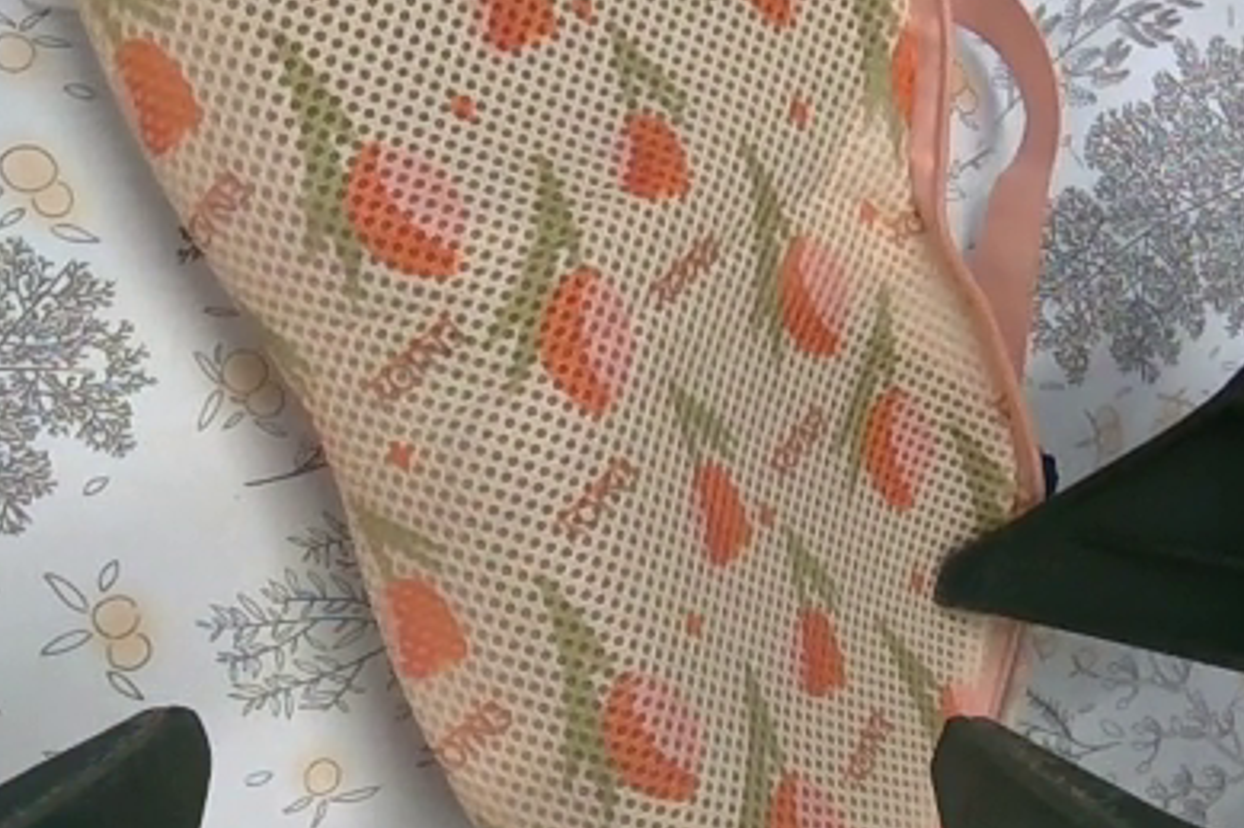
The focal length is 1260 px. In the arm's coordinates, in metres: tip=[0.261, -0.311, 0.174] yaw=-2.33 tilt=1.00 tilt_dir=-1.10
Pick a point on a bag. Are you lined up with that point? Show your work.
Bag: at (606, 359)
Spot straight below the gripper: (270, 696)
Offset right in the picture ≈ 0.056 m
Offset up in the picture ≈ 0.071 m
Picture right, in the arm's axes = (cos(yaw), sin(yaw)) = (cos(-2.33), sin(-2.33)) = (-0.688, -0.725)
Picture up, in the arm's axes = (-sin(yaw), cos(yaw)) = (0.725, -0.688)
Move = offset right × picture right + offset up × picture up = 0.056 × (-0.688, -0.725) + 0.071 × (0.725, -0.688) = (0.013, -0.089) m
Goal = tip + move = (0.261, -0.311) + (0.013, -0.089) = (0.274, -0.400) m
Length of the move = √(0.013² + (-0.089)²) = 0.090 m
Lined up (within 0.02 m)? 0.090 ≥ 0.02, so no
